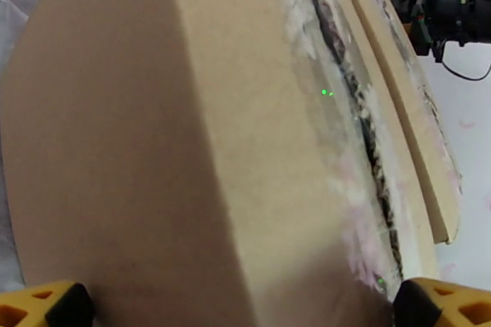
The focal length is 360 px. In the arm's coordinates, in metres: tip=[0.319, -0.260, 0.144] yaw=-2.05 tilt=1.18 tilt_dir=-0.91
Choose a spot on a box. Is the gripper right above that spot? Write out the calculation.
Box: at (188, 176)
Going straight down, the gripper lands at: (254, 304)
Error right in the image ≈ -0.036 m
Error up in the image ≈ 0.024 m
Image right, in the arm's axes = (cos(yaw), sin(yaw)) = (cos(-2.05), sin(-2.05)) = (-0.461, -0.887)
Image up, in the arm's axes = (-sin(yaw), cos(yaw)) = (0.887, -0.461)
Move = error right × image right + error up × image up = -0.036 × (-0.461, -0.887) + 0.024 × (0.887, -0.461) = (0.038, 0.021) m
New position = tip + move = (0.319, -0.260) + (0.038, 0.021) = (0.357, -0.239) m
Length of the move = √(0.038² + 0.021²) = 0.043 m
Lined up (within 0.02 m)? 0.043 ≥ 0.02, so no
